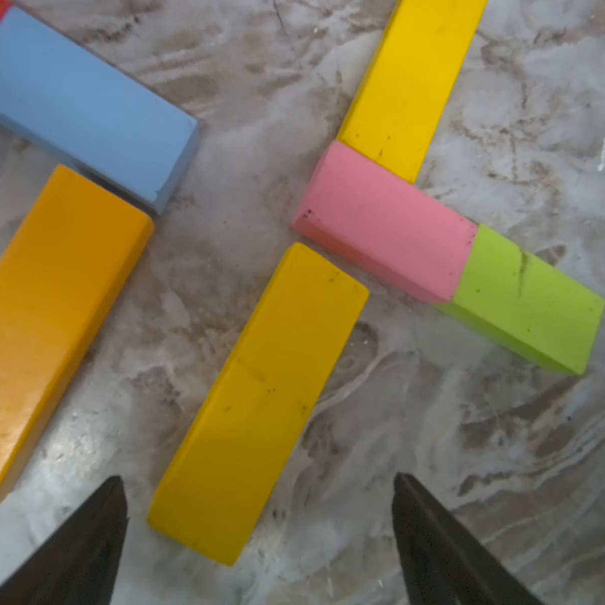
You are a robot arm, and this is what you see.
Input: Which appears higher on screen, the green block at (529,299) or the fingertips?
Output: The green block at (529,299)
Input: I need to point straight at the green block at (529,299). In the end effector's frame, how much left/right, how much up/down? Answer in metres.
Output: Right: 0.10 metres, up: 0.03 metres
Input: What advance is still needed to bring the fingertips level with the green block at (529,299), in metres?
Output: Roughly 0.05 metres
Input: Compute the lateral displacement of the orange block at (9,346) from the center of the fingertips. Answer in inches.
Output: Left: 3 inches
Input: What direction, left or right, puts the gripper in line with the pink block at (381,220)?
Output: Right
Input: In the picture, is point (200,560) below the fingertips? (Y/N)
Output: Y
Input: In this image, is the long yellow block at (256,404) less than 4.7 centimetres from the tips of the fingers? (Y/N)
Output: Y
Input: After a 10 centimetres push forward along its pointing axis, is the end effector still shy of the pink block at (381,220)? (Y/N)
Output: N
